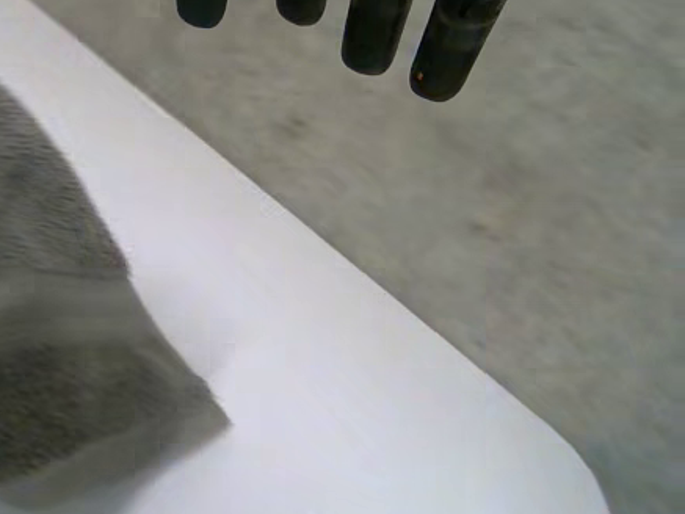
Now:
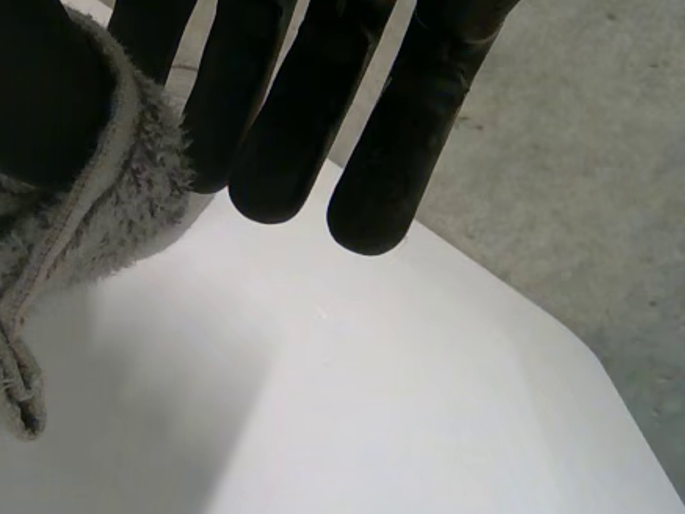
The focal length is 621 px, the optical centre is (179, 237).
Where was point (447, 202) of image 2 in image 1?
[457, 309]
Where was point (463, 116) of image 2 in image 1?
[479, 225]
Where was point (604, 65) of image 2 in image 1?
[633, 192]
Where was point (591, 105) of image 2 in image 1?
[616, 231]
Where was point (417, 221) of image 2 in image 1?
[424, 323]
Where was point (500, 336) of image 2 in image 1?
[500, 483]
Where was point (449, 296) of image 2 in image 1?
[450, 436]
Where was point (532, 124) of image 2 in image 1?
[552, 242]
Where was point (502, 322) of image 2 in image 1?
[503, 459]
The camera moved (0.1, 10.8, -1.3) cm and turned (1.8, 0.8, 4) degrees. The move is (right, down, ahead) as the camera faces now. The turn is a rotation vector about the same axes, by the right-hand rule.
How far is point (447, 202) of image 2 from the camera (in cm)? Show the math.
Same point in image 1: (457, 309)
Lens distortion: small
Corrected for the turn = (457, 309) rotated by (-1.8, -0.8, -4) degrees = (453, 309)
Parallax in y = 309 - 202 = 107 px
Pixels from centre = 309 - 237 = 72 px
Depth = (focal length · move down - pixels from centre · move ahead) / parallax = (621 · 10.8 - 72 · (-1.3)) / 107 = (6706.8 - (-93.6)) / 107 = 6800.4 / 107 = 63.6 cm
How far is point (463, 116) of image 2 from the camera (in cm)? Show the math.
Same point in image 1: (479, 225)
Lens distortion: small
Corrected for the turn = (479, 225) rotated by (-1.8, -0.8, -4) degrees = (467, 224)
Parallax in y = 224 - 116 = 108 px
Pixels from centre = 224 - 237 = -13 px
Depth = (focal length · move down - pixels from centre · move ahead) / parallax = (621 · 10.8 - (-13) · (-1.3)) / 108 = (6706.8 - 16.9) / 108 = 6689.9 / 108 = 61.9 cm
